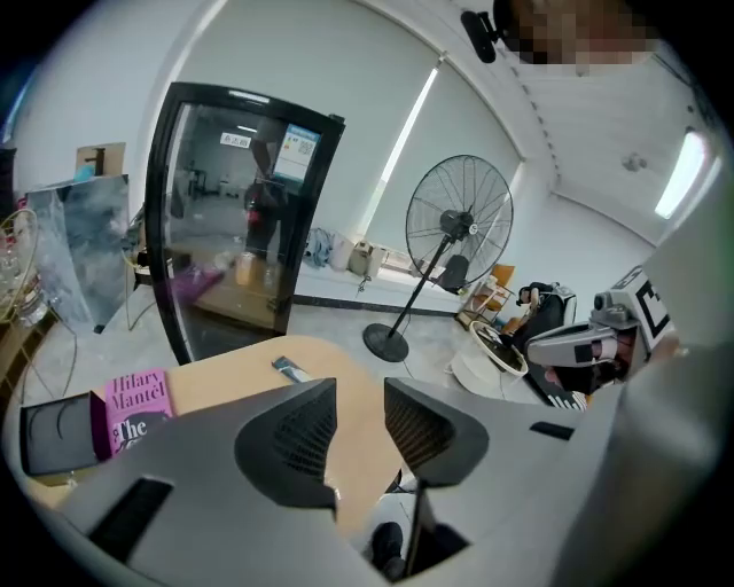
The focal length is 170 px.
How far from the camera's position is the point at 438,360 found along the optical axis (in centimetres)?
150.0

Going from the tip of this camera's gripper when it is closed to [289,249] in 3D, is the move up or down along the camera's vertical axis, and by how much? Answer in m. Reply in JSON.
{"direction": "up", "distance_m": 0.170}

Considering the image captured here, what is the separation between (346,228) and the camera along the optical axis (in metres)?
1.433

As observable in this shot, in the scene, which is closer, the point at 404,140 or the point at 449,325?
the point at 404,140

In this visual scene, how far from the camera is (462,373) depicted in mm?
1253

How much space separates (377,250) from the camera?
1425 millimetres

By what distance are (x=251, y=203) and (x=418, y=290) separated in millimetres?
1101

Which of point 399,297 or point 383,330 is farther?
point 399,297

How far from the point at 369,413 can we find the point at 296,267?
43.5 centimetres

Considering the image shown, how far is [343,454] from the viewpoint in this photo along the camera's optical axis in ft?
0.999

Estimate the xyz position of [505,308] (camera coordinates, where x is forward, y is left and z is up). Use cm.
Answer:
(260.1, -254.0, -22.1)

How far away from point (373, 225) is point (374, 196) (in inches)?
9.67

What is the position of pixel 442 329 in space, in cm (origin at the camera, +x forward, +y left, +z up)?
(205.9, -99.7, -41.6)

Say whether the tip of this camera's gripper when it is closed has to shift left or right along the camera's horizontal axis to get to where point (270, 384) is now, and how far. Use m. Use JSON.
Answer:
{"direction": "left", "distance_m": 0.238}

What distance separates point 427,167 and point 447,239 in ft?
2.811

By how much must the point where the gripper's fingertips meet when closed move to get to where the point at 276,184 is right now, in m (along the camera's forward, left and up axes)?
(0.195, 0.186, 0.288)

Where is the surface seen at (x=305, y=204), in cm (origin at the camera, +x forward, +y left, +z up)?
(35.4, 12.7, 20.6)

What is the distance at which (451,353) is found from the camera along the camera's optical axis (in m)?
1.672

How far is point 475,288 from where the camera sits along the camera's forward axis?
2.276m

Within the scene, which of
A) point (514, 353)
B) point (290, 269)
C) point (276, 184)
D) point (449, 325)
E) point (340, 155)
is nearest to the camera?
point (276, 184)

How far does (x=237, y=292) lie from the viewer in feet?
1.412

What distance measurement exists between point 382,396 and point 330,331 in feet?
2.867

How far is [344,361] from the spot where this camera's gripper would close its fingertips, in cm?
46.1

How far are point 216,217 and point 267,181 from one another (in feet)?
0.453

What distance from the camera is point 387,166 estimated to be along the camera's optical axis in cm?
121.5

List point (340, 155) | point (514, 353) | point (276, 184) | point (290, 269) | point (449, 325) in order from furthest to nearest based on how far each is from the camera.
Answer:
point (449, 325) → point (514, 353) → point (340, 155) → point (290, 269) → point (276, 184)

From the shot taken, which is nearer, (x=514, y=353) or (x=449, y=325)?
(x=514, y=353)
